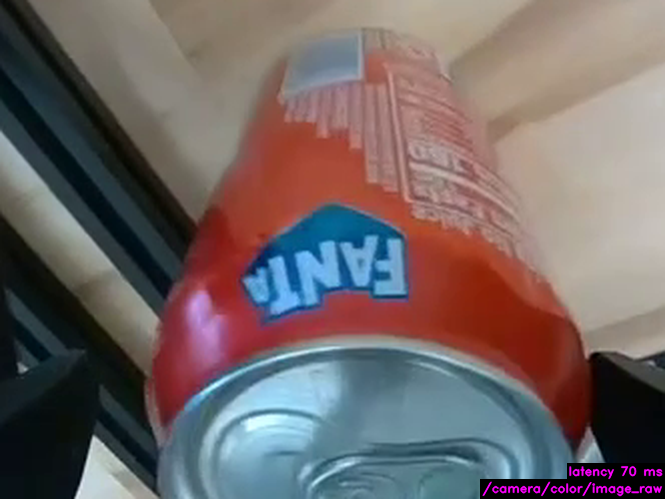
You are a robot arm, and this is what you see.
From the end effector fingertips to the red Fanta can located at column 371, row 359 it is 3 centimeters.
